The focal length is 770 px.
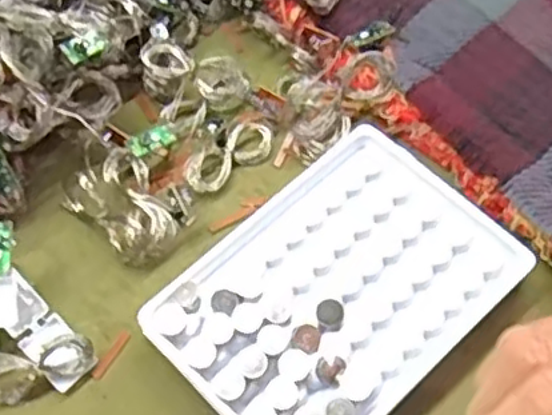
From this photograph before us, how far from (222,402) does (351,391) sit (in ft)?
0.156

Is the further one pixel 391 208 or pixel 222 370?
pixel 391 208

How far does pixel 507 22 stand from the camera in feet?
1.174

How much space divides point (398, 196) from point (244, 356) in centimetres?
9.4

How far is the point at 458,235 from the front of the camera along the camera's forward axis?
31.2 cm

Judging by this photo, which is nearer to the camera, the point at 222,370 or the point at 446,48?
the point at 222,370

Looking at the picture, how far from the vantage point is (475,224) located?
0.311 meters

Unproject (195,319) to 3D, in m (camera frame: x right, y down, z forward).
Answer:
(-0.031, 0.044, 0.299)

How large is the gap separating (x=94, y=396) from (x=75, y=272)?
5.5 centimetres

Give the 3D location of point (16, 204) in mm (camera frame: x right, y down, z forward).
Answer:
(-113, -1, 333)

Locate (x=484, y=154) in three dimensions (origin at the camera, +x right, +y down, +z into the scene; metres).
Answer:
(0.089, -0.023, 0.329)

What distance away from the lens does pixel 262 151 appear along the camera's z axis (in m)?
0.348

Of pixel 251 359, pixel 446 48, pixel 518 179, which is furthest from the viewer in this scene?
pixel 446 48

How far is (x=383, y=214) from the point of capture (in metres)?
0.319

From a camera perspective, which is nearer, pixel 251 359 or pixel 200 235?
pixel 251 359

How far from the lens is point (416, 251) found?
1.021ft

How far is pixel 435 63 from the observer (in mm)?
352

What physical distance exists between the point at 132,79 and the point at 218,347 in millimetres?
147

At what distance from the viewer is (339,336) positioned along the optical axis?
11.52 inches

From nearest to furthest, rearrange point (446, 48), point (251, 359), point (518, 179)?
1. point (251, 359)
2. point (518, 179)
3. point (446, 48)

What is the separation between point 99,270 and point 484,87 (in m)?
0.187

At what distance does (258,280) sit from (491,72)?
0.143 m

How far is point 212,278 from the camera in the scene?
304 mm
